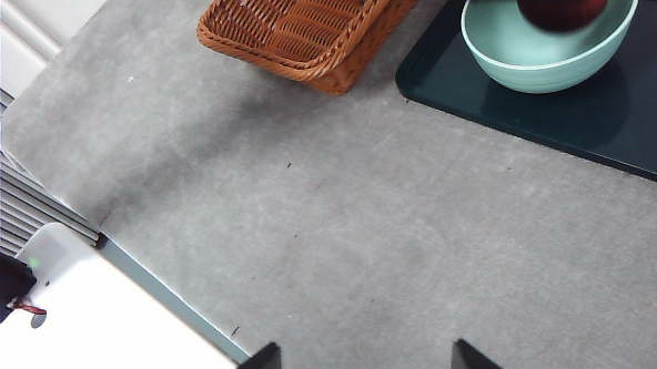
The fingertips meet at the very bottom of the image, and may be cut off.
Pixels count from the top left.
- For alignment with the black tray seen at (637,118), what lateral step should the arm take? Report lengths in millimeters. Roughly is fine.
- Around 193 millimeters right.
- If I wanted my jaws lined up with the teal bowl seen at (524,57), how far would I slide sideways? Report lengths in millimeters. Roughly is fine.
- 131 millimeters right or so.
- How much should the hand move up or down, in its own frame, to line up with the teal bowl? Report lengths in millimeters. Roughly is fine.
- I'd say 62 millimeters up.
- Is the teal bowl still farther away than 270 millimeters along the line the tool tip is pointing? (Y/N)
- Y
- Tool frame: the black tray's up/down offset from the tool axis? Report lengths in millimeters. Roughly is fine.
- Roughly 23 millimeters up.
